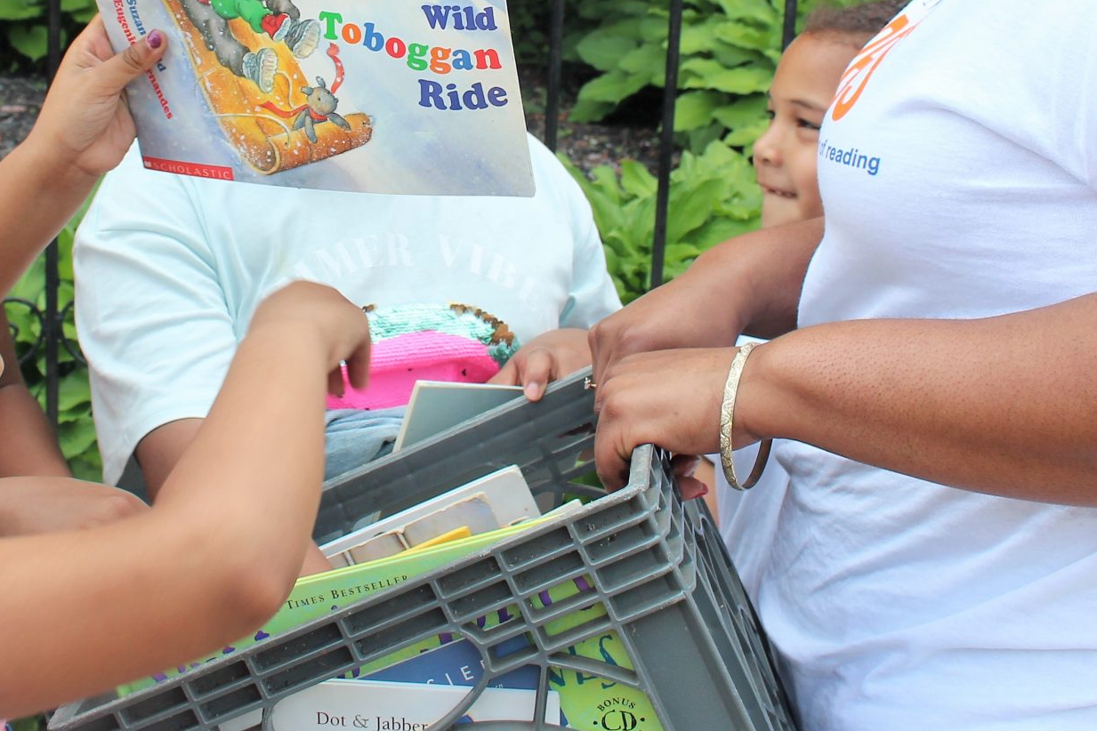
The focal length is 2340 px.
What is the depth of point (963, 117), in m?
1.078
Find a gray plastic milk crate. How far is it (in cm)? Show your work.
Pixel: (506, 627)
Endpoints: (51, 723), (749, 607)
Size in the image = sqrt((749 - 51)^2 + (723 - 607)^2) = 708 px
Real size ≈ 32.7 cm
Distance = focal length * real size / size in the image = 2340 * 32.7 / 708 = 108.1 cm
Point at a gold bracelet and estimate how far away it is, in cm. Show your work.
Pixel: (728, 424)
Endpoints: (738, 347), (738, 490)
Size in the image = 490 - 347 = 143 px
Real size ≈ 6.8 cm
Distance = focal length * real size / size in the image = 2340 * 6.8 / 143 = 111.3 cm
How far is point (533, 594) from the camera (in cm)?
105.5
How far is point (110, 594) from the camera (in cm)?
103.7
